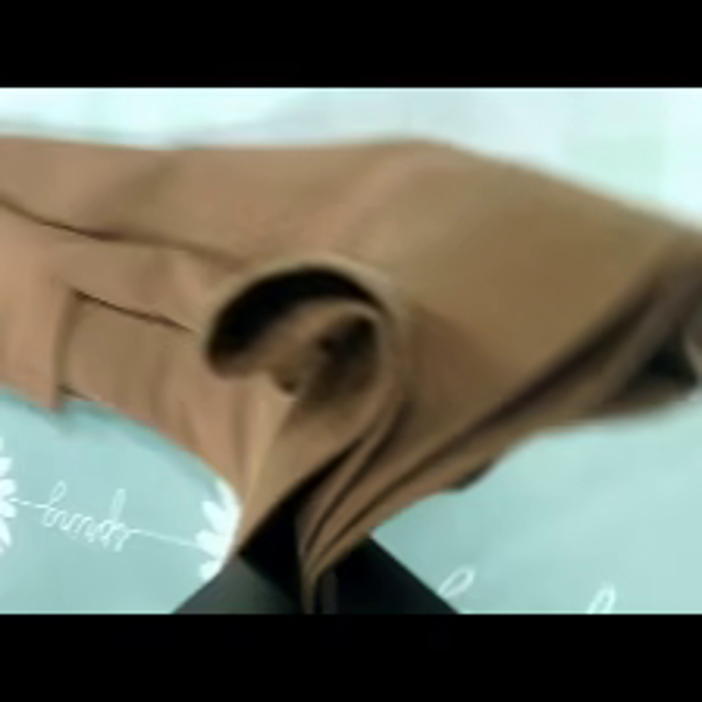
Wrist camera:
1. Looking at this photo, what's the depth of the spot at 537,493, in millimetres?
Roughly 333 mm from the viewpoint.
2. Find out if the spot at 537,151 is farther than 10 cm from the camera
Yes.
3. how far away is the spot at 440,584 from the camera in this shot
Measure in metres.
Approximately 0.360 m.
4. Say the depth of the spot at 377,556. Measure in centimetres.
Depth: 15.8 cm.
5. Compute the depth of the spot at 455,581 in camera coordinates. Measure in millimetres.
That's 356 mm.
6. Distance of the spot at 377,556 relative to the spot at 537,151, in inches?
About 9.3 in.
